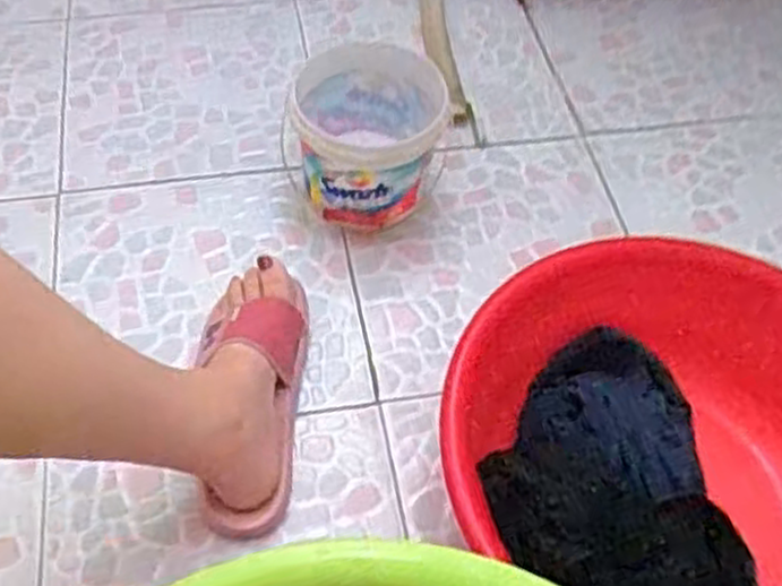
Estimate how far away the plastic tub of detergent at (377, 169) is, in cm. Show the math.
Opposite edges: (365, 41), (365, 229)
Real size ≈ 19.7 cm
Size in pixels = 229 − 41 = 188 px
Focal length ≈ 880 px
Depth = focal length × real size / size in pixels = 880 × 19.7 / 188 = 92.2 cm
